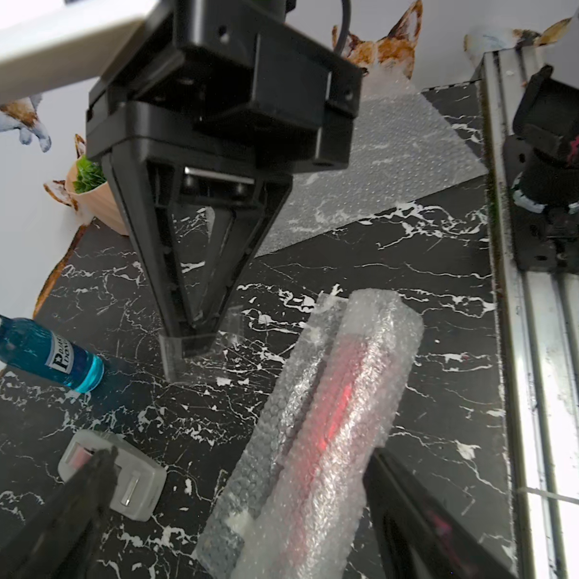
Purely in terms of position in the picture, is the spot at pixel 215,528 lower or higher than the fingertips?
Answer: Lower
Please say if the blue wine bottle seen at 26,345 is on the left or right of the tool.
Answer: Left
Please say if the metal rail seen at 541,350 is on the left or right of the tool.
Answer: Right
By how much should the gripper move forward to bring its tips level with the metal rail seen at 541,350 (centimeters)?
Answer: Roughly 19.0 centimeters
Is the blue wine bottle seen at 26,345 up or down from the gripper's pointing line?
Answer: Down
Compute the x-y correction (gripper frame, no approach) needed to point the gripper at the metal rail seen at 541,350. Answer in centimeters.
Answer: Right 29.0 centimeters, down 10.9 centimeters
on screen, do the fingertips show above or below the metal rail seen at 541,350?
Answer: Below
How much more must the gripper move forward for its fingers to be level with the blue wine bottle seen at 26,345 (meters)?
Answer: Roughly 0.242 meters
